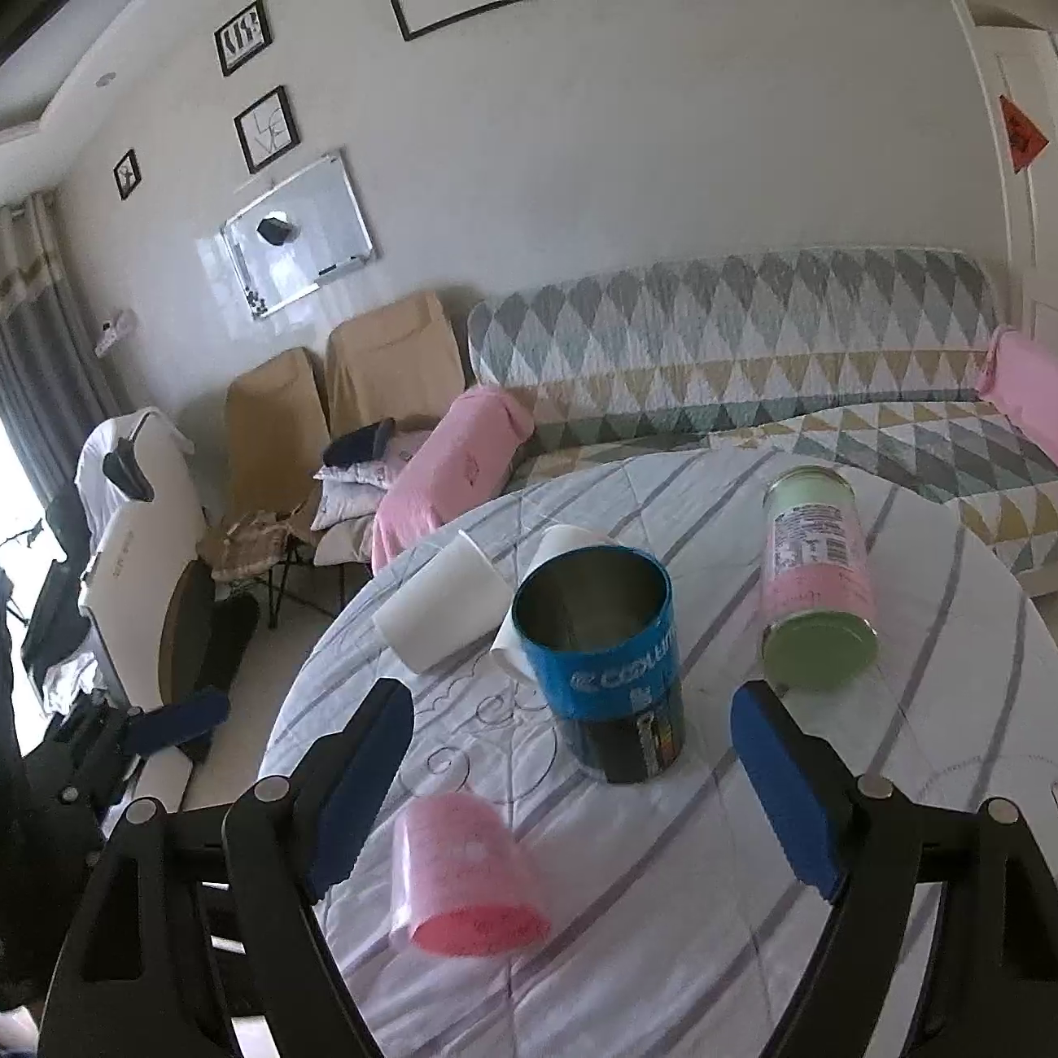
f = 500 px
Query: If a sideways scanning beam hits the pink cup after the green lid, is it travelling toward the left or right?
Result: left
Query: Would sliding the green lid a little rightward in the image bring it nearer to the pink cup?
Result: no
